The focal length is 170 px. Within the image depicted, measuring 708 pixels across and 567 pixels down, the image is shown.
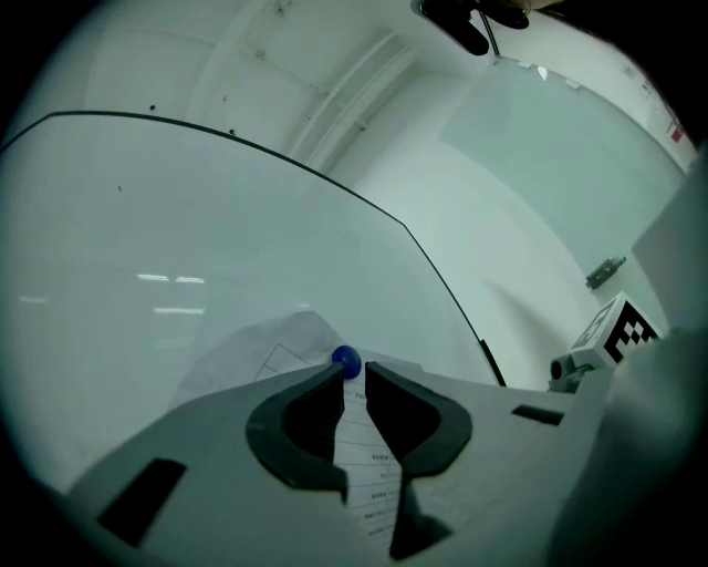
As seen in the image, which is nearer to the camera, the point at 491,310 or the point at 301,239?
the point at 301,239

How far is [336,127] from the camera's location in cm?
146.4

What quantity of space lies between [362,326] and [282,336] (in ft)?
0.299

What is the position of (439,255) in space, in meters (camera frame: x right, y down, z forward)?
(0.564, -0.182, 1.043)

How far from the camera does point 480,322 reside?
831mm

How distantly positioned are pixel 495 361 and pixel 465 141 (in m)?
1.407

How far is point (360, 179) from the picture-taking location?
1666mm

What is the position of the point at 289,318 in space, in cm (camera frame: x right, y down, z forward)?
(-5.6, 3.0, 13.4)

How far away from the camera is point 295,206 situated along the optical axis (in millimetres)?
242

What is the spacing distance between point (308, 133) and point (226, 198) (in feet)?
6.830

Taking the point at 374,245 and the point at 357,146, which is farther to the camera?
the point at 357,146

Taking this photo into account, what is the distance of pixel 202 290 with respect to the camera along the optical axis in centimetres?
9.8

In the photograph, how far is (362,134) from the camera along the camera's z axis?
1.705m

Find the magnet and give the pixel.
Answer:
(345, 360)

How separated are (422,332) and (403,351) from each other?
79 millimetres

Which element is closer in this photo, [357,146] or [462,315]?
[462,315]

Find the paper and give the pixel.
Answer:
[371, 466]

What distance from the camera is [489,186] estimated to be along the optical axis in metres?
0.800

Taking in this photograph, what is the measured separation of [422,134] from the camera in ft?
3.732
